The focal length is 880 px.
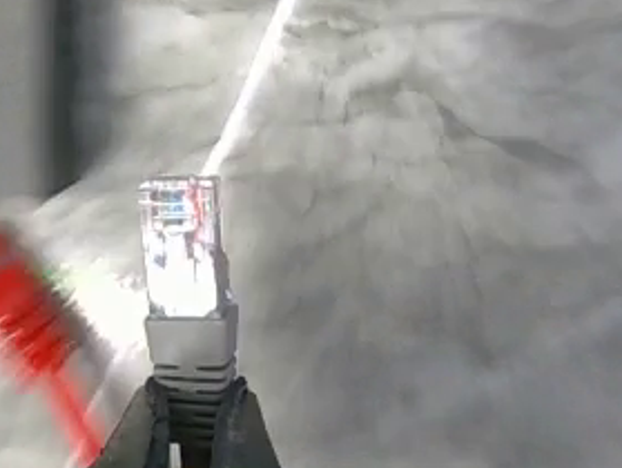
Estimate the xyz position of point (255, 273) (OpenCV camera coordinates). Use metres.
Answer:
(-0.011, 0.008, 0.174)

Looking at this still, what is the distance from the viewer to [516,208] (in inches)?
6.74

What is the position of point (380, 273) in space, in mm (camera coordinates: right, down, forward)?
(13, 8, 174)

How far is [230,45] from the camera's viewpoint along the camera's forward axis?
6.48 inches

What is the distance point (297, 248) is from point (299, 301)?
0.036 feet

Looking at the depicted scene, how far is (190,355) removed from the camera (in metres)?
0.135

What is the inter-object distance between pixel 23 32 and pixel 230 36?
40 millimetres

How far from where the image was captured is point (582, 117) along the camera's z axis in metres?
0.168

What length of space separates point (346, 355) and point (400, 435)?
0.069ft

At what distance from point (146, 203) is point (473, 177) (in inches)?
2.64

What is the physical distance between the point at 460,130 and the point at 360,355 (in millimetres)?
48

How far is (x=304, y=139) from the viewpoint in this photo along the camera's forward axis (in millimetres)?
168

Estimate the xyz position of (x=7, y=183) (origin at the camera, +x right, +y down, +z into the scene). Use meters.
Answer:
(-0.051, -0.008, 0.145)

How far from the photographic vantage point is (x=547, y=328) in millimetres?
176

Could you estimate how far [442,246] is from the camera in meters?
0.173

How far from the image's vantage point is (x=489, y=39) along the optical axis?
0.165 m

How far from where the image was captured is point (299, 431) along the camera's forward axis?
0.181 meters

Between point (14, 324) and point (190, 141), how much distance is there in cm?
5.1
